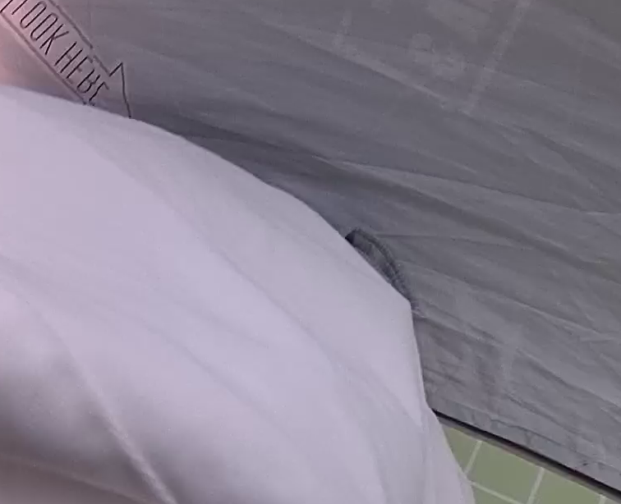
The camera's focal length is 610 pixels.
<question>Is pixel (x=50, y=407) nearer the camera than pixel (x=299, y=178), or is it the reverse?</question>
<answer>pixel (x=50, y=407)</answer>
<question>Pixel (x=2, y=475) or pixel (x=246, y=167), which one's closer?</question>
<answer>pixel (x=2, y=475)</answer>
<question>How far is pixel (x=163, y=483) from where the picture was taken, in centimeters? Leave out the unit.</question>
<answer>6.6</answer>
<question>Depth to pixel (x=579, y=458), please. (Unit: centimeters) Leave out the unit.</question>
<answer>30.3</answer>
<question>Depth of pixel (x=162, y=121) from the viewer, in centimeters? Leave out the unit.</question>
<answer>39.5</answer>
